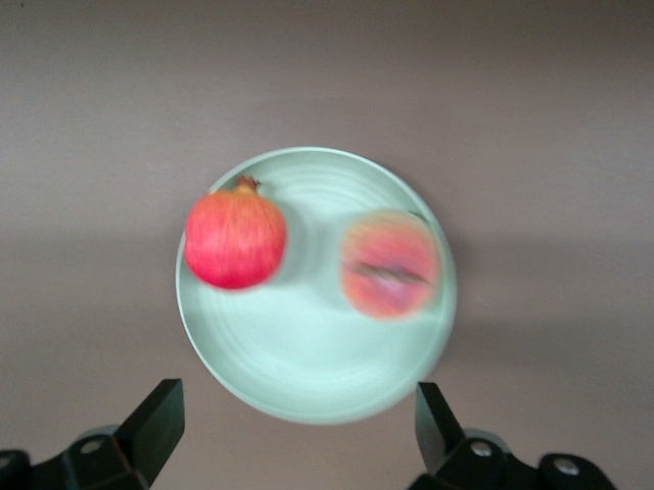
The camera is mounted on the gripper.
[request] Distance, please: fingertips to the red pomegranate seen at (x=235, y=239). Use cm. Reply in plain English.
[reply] The red pomegranate seen at (x=235, y=239) is located 14.3 cm from the end effector's fingertips.
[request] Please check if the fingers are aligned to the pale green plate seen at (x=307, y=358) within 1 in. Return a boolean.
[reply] false
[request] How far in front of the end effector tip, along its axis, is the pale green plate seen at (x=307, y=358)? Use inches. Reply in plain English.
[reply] In the gripper's forward direction, the gap from the tips to the pale green plate seen at (x=307, y=358) measures 7.1 in.
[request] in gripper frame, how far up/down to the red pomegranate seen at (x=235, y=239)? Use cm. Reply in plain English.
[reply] In the gripper frame, the vertical correction needed to align with the red pomegranate seen at (x=235, y=239) is 5.1 cm up.
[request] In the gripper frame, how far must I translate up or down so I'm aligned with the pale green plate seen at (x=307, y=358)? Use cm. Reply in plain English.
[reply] The up/down offset of the pale green plate seen at (x=307, y=358) from the tool axis, in the gripper's own frame, is 6.1 cm down.
